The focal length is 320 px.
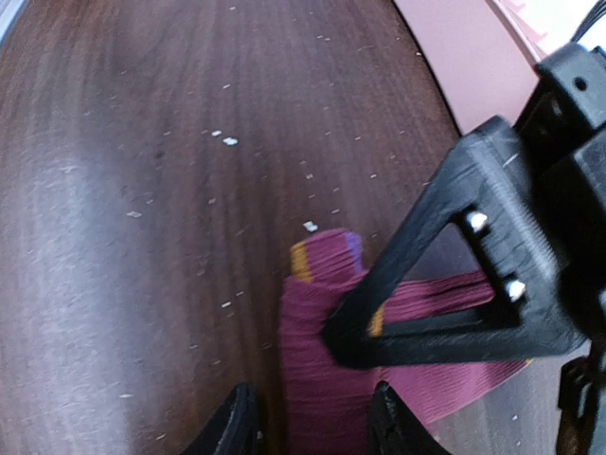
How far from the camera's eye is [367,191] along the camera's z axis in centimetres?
15.5

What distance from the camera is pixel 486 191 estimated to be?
0.07m

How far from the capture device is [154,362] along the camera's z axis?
0.09 m

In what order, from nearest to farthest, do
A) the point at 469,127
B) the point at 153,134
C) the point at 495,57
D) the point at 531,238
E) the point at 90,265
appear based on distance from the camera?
the point at 531,238 → the point at 90,265 → the point at 153,134 → the point at 495,57 → the point at 469,127

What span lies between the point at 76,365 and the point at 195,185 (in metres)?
0.08

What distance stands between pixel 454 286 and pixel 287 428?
105 millimetres

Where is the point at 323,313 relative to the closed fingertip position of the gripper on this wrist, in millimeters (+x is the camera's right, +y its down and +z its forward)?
(3, -26, 11)

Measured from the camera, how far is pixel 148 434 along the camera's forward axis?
83mm

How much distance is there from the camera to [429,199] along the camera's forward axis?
8.0cm

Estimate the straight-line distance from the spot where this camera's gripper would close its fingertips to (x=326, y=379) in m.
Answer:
0.009

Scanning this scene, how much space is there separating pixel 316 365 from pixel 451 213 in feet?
0.21

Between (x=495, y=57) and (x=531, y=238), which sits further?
(x=495, y=57)

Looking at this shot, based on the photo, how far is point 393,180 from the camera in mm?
165

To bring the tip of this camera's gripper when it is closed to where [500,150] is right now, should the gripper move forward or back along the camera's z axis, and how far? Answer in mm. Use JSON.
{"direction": "back", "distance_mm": 24}

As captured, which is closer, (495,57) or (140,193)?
(140,193)

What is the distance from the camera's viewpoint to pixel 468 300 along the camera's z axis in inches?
5.84

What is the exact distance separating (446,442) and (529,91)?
0.20 m

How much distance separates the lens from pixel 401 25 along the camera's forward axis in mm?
242

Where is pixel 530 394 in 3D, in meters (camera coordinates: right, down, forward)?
(0.153, 0.116, 0.163)

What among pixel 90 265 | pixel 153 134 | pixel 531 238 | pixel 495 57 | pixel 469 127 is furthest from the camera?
pixel 469 127

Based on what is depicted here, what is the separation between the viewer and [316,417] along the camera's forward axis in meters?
0.10

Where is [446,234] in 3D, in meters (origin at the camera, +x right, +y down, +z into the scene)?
(0.078, 0.005, 0.169)

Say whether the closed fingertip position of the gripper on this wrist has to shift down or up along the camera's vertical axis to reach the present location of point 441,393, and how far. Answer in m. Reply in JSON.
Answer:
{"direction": "down", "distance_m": 0.026}

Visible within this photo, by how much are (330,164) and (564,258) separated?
110 mm

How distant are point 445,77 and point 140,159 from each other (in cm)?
21.4

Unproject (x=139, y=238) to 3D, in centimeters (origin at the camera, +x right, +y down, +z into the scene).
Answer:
(-6.0, 0.5, 10.5)

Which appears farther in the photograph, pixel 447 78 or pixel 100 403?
pixel 447 78
